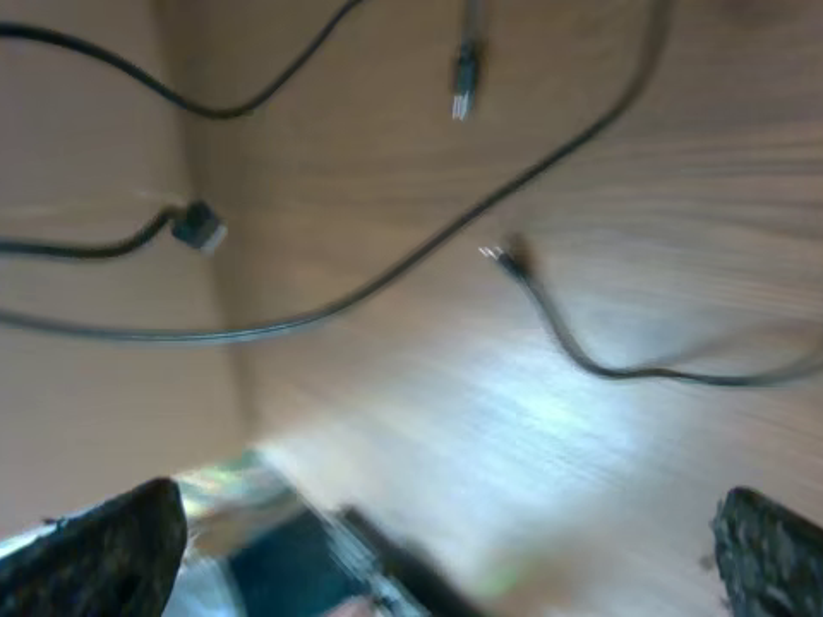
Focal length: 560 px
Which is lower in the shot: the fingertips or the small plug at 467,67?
the fingertips
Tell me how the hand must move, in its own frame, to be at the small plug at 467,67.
right by 0.4 cm, up by 6.5 cm and forward by 24.0 cm
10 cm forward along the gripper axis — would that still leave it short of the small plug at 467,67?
yes
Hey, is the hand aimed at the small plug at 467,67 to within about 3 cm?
no
